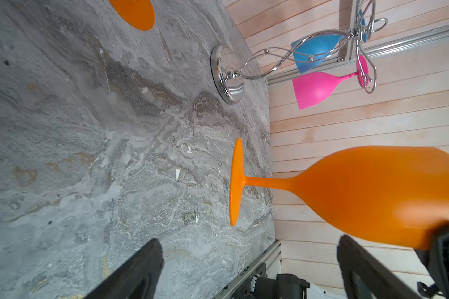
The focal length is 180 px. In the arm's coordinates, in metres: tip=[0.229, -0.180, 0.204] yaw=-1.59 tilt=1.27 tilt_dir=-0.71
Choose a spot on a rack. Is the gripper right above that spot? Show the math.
Rack: pixel (231, 90)
Where the gripper would land: (64, 235)
Gap right in the picture ≈ 0.246 m
Gap up in the picture ≈ 0.314 m
Picture right, in the arm's axes = (cos(yaw), sin(yaw)) = (cos(-1.59), sin(-1.59)) = (-0.019, -1.000)
Picture up, in the arm's axes = (-sin(yaw), cos(yaw)) = (1.000, -0.019)
Move = gap right * picture right + gap up * picture up = 0.246 * (-0.019, -1.000) + 0.314 * (1.000, -0.019) = (0.309, -0.252) m
Goal = tip + move = (0.229, -0.180) + (0.309, -0.252) = (0.538, -0.432) m
Distance to move = sqrt(0.309^2 + (-0.252)^2) = 0.399 m
Lined up (within 0.02 m)? 0.399 >= 0.02, so no
